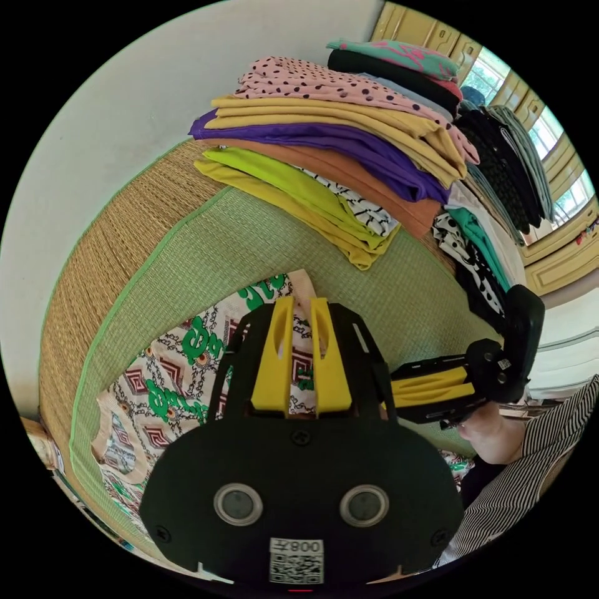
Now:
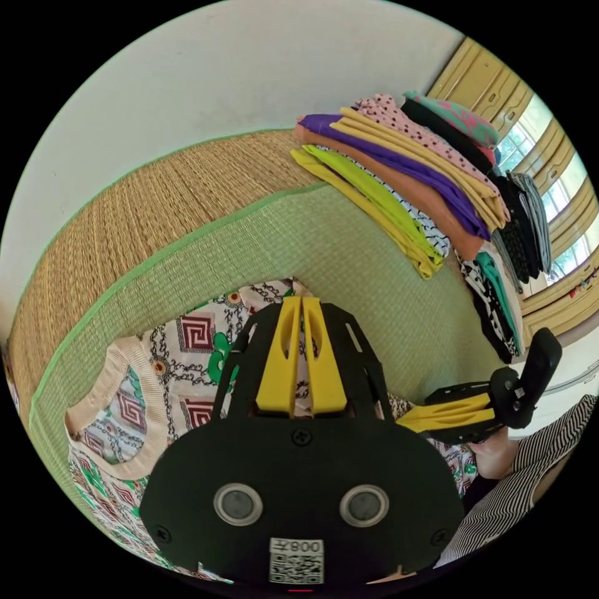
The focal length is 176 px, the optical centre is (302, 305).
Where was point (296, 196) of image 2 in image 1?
[193, 222]
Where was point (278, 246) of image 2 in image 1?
[176, 289]
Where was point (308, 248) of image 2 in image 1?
[202, 282]
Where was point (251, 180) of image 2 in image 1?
[155, 219]
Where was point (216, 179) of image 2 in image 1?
[130, 231]
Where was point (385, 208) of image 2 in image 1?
[295, 193]
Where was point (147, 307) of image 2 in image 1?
[109, 365]
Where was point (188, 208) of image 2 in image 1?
[114, 272]
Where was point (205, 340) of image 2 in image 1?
[143, 386]
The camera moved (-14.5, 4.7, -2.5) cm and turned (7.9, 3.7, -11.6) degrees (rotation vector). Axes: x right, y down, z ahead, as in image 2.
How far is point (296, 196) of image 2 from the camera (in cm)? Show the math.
Same point in image 1: (193, 222)
Lens distortion: too large to triangulate
Depth by eye ~ 25.3 cm
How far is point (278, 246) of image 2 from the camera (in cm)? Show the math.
Same point in image 1: (176, 289)
Lens distortion: too large to triangulate
Depth by eye ~ 21.6 cm
